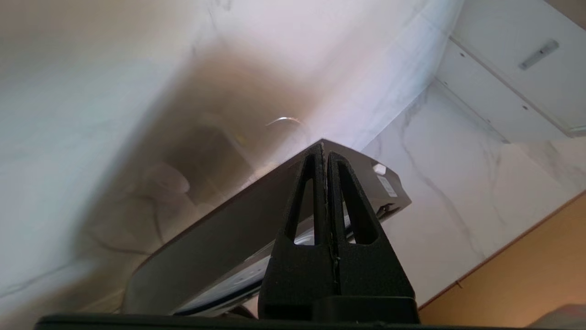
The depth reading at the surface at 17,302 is 28.7 cm.
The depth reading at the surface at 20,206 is 21.1 cm.
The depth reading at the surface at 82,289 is 35.2 cm.
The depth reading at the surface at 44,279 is 28.9 cm.
